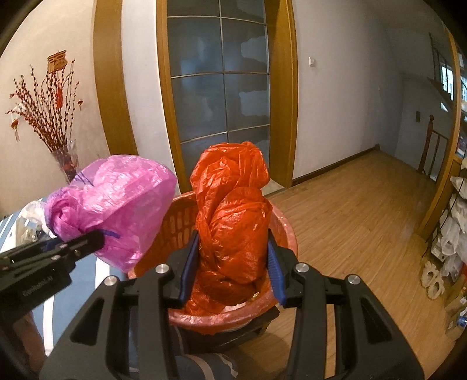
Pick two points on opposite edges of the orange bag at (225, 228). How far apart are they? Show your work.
Physical size: about 4.4 cm
Edges: (196, 227), (267, 230)
Apparent size = sqrt((267 - 196)^2 + (230 - 227)^2) = 71 px
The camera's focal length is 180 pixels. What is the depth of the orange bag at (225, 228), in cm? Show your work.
Depth = focal length * physical size / apparent size = 180 * 4.4 / 71 = 11.2 cm
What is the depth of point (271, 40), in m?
1.113
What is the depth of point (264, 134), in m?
1.634
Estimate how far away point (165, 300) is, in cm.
6.1
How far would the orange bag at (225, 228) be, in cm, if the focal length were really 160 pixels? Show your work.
Depth = focal length * physical size / apparent size = 160 * 4.4 / 71 = 9.9 cm
